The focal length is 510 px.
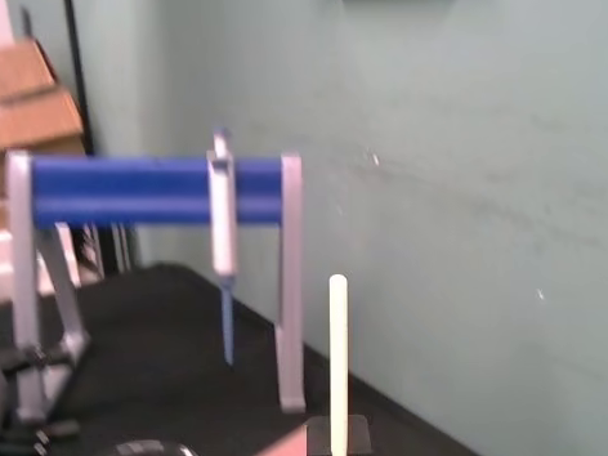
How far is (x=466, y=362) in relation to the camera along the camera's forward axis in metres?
0.838

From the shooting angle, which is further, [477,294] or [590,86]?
[477,294]

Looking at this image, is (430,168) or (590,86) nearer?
(590,86)

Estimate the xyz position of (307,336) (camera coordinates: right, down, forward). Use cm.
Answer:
(0.7, 25.1, 115.9)

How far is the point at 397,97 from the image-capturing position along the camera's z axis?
824mm

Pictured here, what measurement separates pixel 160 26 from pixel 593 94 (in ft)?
3.544

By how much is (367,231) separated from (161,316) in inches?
15.74

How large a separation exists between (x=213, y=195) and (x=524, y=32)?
455mm

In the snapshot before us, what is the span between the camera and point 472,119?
735mm

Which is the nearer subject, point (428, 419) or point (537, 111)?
point (537, 111)

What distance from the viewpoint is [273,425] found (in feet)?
1.789

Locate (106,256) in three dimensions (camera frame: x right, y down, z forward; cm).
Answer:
(-67.5, 10.0, 172.8)

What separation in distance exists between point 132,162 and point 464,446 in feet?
1.496

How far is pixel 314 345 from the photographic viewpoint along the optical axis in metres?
1.146

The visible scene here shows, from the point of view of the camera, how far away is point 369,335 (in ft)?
3.296

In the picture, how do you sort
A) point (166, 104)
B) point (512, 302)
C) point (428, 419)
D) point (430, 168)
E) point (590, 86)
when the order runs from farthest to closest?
point (166, 104) > point (428, 419) > point (430, 168) > point (512, 302) > point (590, 86)

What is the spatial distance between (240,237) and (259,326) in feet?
1.832

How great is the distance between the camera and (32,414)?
528mm

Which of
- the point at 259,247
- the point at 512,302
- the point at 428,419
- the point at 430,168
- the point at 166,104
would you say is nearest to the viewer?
the point at 512,302

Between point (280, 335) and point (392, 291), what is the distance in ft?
1.034

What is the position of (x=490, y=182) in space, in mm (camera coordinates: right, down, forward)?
(270, -66, 736)

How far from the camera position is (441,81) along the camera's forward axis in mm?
758

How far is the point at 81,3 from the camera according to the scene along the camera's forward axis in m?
1.667
